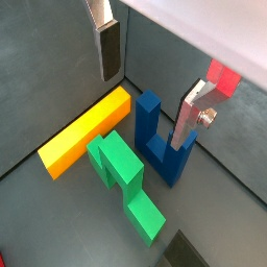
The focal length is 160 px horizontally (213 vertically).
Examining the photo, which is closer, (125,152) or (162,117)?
(125,152)

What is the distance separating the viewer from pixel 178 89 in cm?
36.5

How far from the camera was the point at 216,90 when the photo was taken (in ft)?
0.291

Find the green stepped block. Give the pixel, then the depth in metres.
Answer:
(123, 167), 0.211 metres

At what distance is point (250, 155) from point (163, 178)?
16.2cm

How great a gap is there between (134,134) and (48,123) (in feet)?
0.603

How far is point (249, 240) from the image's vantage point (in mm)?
264

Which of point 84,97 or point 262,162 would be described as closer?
point 262,162

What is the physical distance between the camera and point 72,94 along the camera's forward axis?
368mm

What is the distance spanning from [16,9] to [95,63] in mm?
164

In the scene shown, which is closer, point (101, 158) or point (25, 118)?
point (101, 158)

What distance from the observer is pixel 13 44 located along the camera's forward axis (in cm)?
30.5

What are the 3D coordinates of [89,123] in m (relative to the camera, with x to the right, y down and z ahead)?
(-0.082, -0.017, 0.326)

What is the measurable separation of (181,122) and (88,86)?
0.312 metres

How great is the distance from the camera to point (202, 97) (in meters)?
0.098

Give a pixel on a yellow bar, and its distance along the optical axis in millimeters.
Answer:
[85, 129], 319 millimeters

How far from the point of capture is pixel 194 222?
0.908 feet

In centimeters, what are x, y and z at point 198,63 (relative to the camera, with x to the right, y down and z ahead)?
(14.4, -11.3, 34.2)

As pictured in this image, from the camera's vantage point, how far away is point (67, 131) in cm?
31.5
